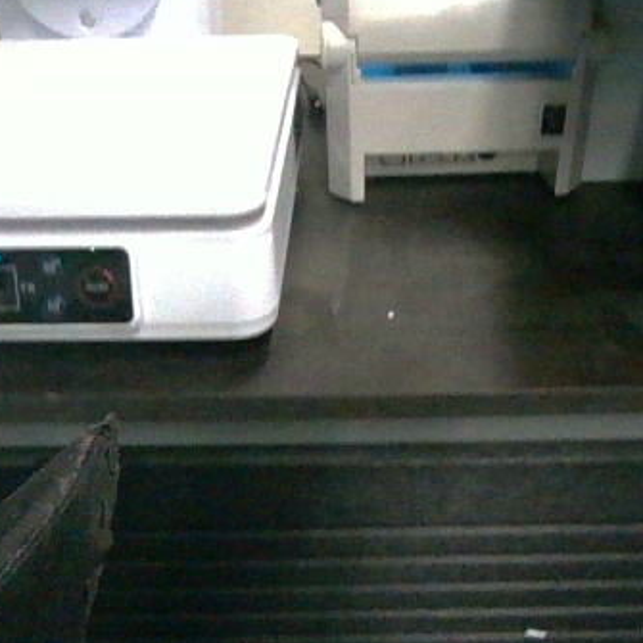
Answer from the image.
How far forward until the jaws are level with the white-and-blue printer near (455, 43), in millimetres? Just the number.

408

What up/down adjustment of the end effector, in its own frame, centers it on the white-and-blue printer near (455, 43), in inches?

down by 1.9

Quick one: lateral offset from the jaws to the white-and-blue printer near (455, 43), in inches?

right by 1.9

